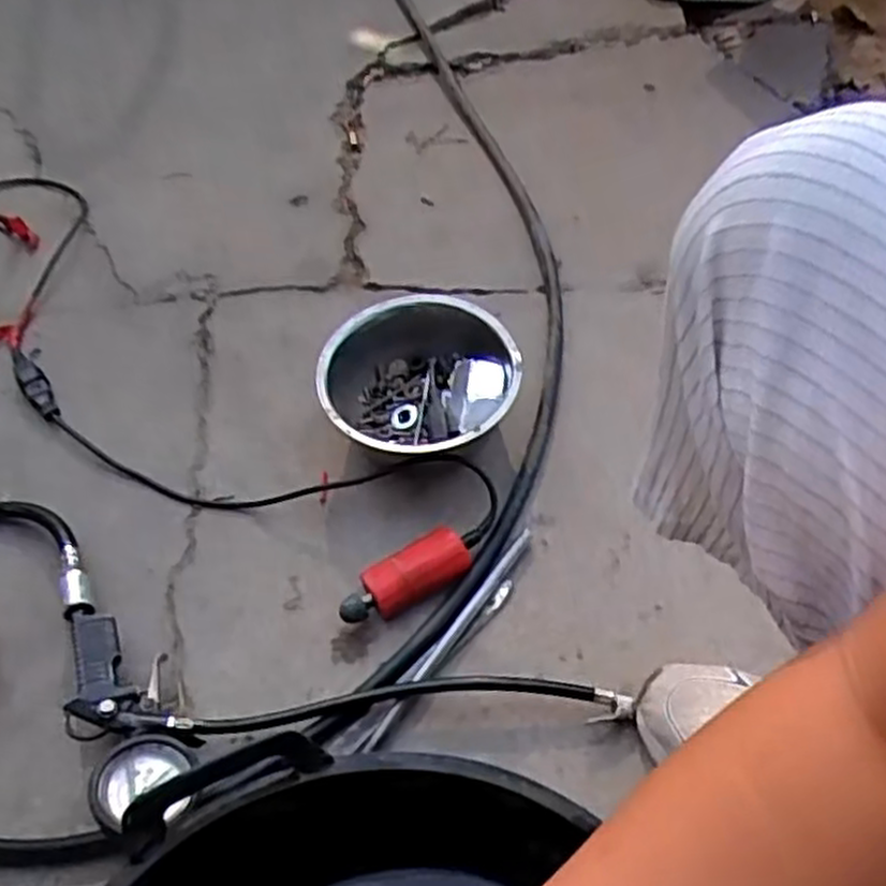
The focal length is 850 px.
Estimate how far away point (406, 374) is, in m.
0.756
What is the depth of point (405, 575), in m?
0.696
